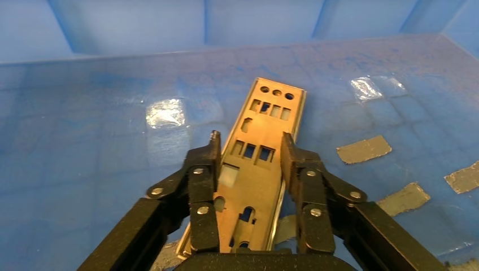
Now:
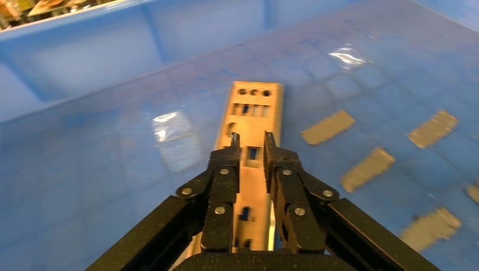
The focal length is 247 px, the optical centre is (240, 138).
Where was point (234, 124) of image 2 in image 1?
moved
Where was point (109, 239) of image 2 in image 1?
[117, 211]
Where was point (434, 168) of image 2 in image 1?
[470, 217]
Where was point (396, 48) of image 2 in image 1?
[441, 88]
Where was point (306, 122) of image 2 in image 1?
[342, 139]
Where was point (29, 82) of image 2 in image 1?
[66, 29]
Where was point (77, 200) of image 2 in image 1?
[89, 162]
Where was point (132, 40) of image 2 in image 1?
[181, 14]
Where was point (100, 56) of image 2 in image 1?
[145, 21]
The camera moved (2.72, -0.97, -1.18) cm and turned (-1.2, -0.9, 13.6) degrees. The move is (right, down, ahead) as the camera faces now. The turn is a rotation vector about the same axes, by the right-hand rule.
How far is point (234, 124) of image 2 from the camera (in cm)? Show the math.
Same point in image 1: it moved, so can't triangulate
Depth ≈ 20.3 cm
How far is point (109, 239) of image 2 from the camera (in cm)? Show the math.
Same point in image 1: (117, 211)
Lens distortion: small
With the camera's turn undone = (117, 211) rotated by (1.2, 0.9, -13.6) degrees = (142, 231)
Parallax in x = 142 - 109 = 33 px
Pixels from centre = 142 - 240 = -98 px
Depth = (focal length × move right - pixels from centre × move ahead) / parallax = (247 × 2.72 - (-98) × (-1.18)) / 33 = (671.84 - 115.64) / 33 = 556.2 / 33 = 16.9 cm
